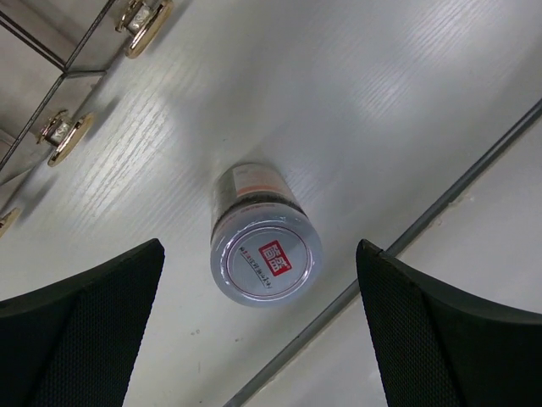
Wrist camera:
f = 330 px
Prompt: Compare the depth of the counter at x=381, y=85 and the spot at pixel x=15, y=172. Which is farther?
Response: counter at x=381, y=85

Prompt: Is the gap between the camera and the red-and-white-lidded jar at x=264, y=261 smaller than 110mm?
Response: No

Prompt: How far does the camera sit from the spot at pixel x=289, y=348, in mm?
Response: 329

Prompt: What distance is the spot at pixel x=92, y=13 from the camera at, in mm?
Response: 202

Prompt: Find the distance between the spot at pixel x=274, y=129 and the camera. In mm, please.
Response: 247

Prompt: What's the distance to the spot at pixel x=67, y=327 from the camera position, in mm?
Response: 80

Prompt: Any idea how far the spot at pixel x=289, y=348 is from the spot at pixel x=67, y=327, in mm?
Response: 281

